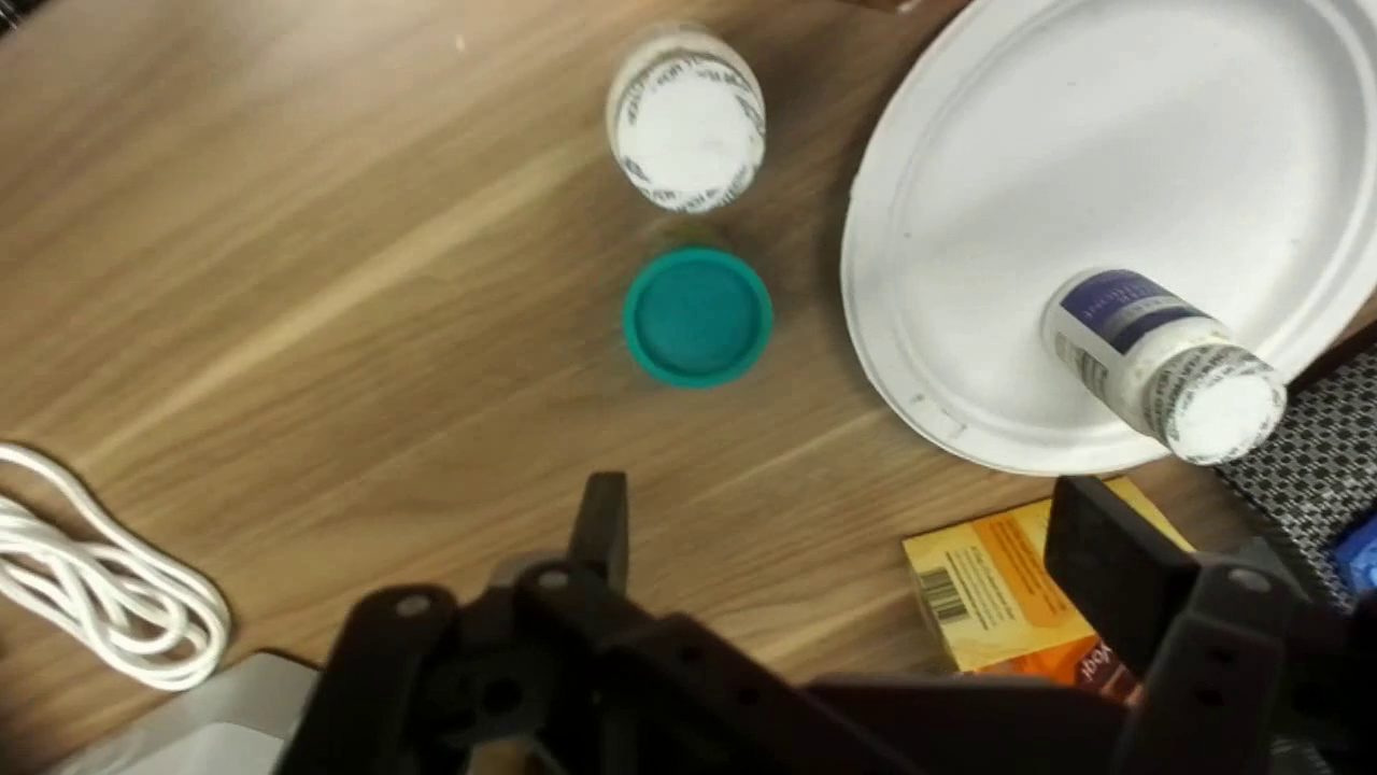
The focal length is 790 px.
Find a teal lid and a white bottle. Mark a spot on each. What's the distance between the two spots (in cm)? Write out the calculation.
Teal lid: at (700, 313), depth ≈ 27.0 cm
White bottle: at (1154, 356), depth ≈ 26.8 cm
Difference across the image ≈ 15.5 cm
Depth difference = 27.0 - 26.8 = 0.2 cm
Total distance = √(difference across the image² + depth difference²) = √(15.5² + 0.2²) = 15.5 cm
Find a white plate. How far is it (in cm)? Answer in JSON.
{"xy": [1135, 136], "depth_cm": 29.8}
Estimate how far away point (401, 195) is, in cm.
29.6
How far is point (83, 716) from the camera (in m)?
0.427
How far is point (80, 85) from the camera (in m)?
0.272
